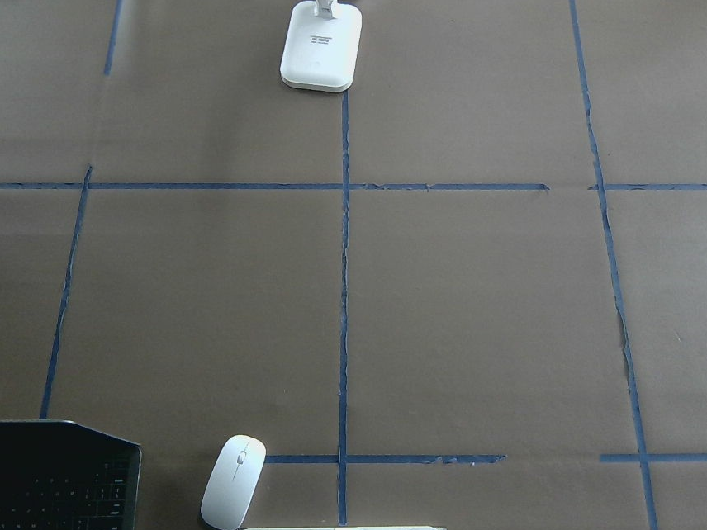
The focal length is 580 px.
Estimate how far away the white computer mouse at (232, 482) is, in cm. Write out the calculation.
Physical span ≈ 5.7 cm
Edge pixels: (211, 474), (254, 489)
Apparent span = sqrt((254 - 211)^2 + (489 - 474)^2) = 46 px
Distance from the camera = focal length * physical span / apparent span = 580 * 5.7 / 46 = 71.9 cm
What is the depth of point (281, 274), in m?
0.850
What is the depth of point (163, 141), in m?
0.929
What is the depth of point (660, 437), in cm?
76.7
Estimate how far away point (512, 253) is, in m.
0.860
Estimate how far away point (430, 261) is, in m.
0.856
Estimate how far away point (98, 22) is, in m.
1.007
